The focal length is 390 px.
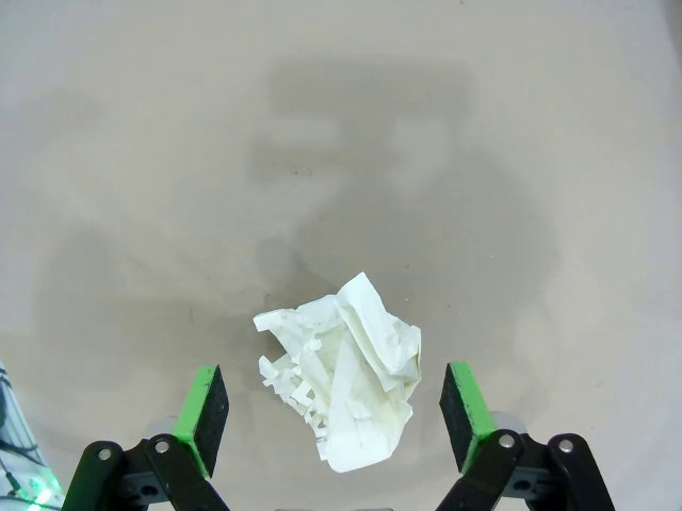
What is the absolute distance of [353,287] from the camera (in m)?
0.13

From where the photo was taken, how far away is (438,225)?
0.15 metres

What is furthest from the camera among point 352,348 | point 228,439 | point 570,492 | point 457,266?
point 228,439

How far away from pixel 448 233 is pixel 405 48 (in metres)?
0.08

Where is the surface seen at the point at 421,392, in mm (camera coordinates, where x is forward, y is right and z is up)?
(177, 38, -61)

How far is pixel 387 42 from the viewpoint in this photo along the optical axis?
0.443 ft

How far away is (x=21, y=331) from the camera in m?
0.17

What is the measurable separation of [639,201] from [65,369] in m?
0.32

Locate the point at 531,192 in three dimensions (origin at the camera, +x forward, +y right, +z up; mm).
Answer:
(150, 81, 31)

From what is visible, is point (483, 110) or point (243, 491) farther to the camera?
point (243, 491)

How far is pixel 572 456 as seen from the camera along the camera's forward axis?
0.08m

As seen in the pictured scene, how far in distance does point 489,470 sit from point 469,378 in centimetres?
4.1

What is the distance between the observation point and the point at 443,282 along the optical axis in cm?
16.2

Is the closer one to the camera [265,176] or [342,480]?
[265,176]

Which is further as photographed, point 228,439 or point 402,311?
point 228,439

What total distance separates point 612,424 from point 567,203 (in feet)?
0.49

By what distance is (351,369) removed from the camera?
0.449ft

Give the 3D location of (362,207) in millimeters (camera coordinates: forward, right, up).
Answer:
(153, 8, 23)

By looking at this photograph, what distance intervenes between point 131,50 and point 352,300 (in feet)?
0.47

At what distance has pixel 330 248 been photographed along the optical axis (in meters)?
0.16

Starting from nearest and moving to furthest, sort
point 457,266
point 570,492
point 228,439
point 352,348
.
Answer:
point 570,492, point 352,348, point 457,266, point 228,439

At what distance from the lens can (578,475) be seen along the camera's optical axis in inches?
2.81

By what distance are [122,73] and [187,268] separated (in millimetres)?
94
